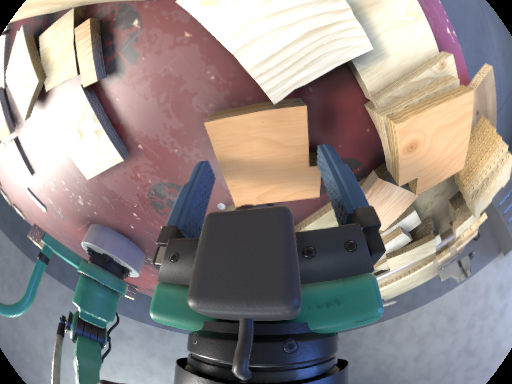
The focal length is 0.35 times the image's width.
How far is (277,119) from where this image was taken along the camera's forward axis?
0.108 m

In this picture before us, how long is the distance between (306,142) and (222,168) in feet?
0.214

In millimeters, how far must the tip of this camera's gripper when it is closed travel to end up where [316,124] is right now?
52

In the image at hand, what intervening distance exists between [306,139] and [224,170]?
0.065 m

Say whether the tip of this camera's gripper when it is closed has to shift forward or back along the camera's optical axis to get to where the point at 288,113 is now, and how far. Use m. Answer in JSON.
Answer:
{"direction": "back", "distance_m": 0.021}

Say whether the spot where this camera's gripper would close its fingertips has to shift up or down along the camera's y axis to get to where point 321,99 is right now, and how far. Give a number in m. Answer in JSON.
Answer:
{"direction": "up", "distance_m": 0.046}

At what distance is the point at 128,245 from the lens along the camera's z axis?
0.266 metres

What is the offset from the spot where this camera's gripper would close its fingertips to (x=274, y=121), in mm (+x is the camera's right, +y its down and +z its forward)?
(7, -24, -17)

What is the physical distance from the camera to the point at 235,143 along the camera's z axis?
12.1 cm

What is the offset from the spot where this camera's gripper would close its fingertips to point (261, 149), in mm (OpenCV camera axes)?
(-1, -8, -2)

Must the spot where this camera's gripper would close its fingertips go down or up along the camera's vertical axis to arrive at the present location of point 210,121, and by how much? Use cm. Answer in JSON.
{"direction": "up", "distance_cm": 2.5}

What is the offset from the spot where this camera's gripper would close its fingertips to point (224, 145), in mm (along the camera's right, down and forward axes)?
(-27, -11, -4)

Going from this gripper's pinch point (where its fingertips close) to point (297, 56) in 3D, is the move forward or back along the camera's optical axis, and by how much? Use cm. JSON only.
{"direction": "back", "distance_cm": 5.0}

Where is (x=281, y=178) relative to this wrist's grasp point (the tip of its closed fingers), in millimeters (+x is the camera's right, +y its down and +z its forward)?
(15, 11, 16)

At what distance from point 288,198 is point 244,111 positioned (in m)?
0.083

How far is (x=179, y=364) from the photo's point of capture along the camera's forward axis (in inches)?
1.51

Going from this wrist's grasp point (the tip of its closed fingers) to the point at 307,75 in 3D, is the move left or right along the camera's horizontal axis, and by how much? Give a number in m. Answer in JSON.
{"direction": "right", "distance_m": 0.023}

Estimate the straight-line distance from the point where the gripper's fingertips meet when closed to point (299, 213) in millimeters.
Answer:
100

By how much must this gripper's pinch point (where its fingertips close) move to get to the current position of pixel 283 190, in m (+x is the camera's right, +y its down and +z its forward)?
(0.018, 0.020, 0.025)

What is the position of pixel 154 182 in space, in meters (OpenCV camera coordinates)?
(-0.110, -0.010, 0.174)
